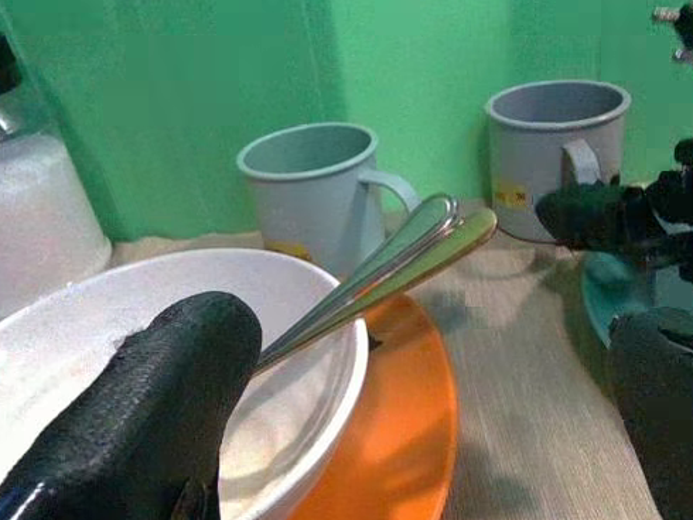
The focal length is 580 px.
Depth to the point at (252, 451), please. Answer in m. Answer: 0.231
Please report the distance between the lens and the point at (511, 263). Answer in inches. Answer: 13.4
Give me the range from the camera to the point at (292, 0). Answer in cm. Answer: 36.3
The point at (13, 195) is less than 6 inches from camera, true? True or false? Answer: False.
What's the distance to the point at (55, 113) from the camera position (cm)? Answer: 39.6
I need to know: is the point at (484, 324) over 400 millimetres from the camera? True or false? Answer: False.
